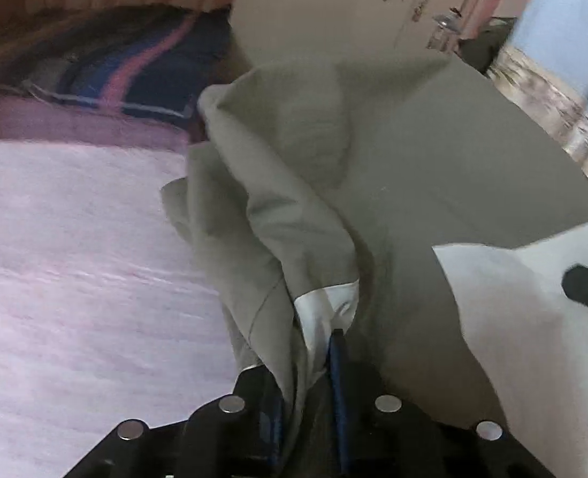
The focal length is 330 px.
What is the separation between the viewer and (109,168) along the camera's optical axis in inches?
11.16

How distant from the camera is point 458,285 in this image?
0.396ft

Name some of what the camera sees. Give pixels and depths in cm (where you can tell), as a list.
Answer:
- dark striped bedding [137, 62]: 101.5 cm
- bed [14, 292]
- grey garment [415, 174]

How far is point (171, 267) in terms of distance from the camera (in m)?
0.226

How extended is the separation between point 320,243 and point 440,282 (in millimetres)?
52

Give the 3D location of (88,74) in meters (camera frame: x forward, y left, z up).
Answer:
(0.886, 0.719, 0.583)

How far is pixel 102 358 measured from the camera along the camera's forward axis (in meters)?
0.165

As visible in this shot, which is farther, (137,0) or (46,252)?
(137,0)

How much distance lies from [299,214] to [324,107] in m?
0.060

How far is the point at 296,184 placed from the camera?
0.123m

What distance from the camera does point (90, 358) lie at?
16.1 centimetres

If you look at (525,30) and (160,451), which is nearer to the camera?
(160,451)

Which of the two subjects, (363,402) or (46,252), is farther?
(46,252)

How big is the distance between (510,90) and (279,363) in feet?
1.590

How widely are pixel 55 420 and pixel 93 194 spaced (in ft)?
0.632

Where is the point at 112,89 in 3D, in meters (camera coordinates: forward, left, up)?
(0.893, 0.598, 0.499)

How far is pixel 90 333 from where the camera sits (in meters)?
0.173

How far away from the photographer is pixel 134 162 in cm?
29.7
